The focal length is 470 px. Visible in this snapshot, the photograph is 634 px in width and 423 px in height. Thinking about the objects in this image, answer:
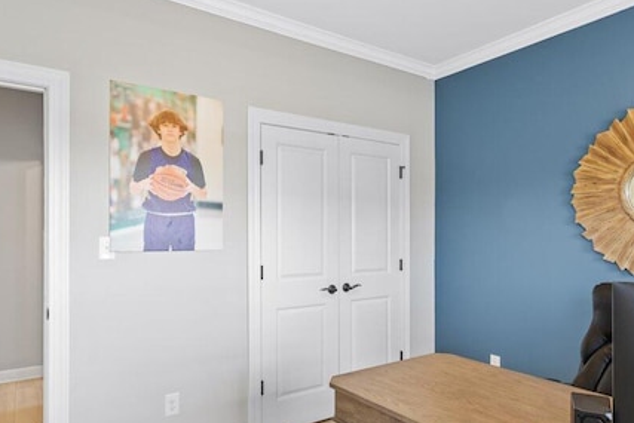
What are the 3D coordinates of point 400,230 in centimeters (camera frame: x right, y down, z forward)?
(66, 15, 364)

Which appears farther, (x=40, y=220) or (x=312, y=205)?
(x=40, y=220)

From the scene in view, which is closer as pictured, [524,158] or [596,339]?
[596,339]

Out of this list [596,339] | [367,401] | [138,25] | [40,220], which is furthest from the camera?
[40,220]

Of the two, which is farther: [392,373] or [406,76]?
[406,76]

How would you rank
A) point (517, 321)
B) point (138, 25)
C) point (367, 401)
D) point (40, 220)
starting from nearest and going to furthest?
1. point (367, 401)
2. point (138, 25)
3. point (517, 321)
4. point (40, 220)

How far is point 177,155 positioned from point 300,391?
1.71m

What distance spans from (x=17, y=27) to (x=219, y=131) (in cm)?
104

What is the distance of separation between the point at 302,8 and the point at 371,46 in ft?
2.38

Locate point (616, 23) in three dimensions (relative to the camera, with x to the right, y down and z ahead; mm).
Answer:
(1768, -1109, 2629)

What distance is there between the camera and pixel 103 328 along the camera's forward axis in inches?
96.6

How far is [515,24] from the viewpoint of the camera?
3.00 m

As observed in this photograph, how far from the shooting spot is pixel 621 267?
99.9 inches

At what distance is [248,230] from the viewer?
292 centimetres

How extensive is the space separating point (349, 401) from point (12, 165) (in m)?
4.01

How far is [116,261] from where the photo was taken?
250 cm

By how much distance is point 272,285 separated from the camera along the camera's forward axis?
3015 millimetres

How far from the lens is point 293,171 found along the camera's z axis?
10.2 feet

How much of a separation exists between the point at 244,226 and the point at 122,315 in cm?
83

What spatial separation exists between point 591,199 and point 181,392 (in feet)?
8.66

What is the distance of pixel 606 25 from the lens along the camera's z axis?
2679mm

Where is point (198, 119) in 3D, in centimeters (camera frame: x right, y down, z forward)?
(-67, -53, 275)

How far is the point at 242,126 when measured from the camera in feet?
9.57
